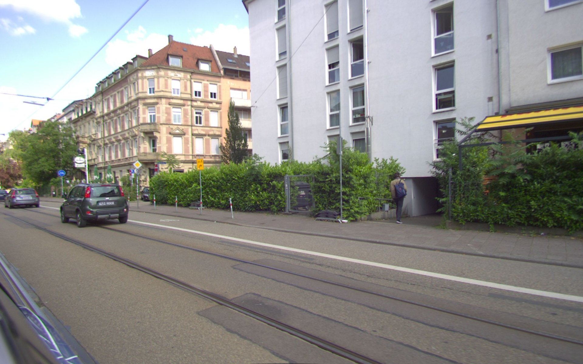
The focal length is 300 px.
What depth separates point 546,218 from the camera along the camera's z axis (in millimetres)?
7637

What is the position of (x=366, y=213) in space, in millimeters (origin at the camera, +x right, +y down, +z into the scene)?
(3101, 1246, 11863)

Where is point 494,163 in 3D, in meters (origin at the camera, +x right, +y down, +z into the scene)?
(5.38, -0.45, 7.86)

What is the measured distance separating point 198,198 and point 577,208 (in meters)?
16.2

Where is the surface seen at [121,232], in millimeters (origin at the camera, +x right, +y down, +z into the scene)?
(-5421, 1649, 9932)

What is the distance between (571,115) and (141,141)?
128 feet

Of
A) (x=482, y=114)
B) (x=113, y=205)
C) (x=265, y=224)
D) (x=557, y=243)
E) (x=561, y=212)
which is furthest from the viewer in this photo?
(x=482, y=114)

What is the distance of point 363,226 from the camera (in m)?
10.4

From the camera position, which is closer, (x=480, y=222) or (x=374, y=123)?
(x=480, y=222)

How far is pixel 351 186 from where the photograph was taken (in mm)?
11572

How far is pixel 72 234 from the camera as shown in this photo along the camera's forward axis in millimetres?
9758

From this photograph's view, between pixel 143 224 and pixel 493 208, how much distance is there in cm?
1210

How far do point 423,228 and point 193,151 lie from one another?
33886 millimetres

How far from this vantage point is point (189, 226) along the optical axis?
11.5 m

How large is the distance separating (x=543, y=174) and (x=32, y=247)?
13.1 m

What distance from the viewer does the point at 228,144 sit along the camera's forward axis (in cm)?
3600

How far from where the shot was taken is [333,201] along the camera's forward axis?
39.4ft

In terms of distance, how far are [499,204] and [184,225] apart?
10.6 m

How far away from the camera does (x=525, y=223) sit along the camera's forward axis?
8.08 m

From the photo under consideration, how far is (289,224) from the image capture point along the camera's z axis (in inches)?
451

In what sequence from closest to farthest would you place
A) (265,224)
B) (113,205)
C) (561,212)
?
(561,212), (113,205), (265,224)

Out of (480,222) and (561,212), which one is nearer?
(561,212)

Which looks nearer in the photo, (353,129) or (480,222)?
(480,222)
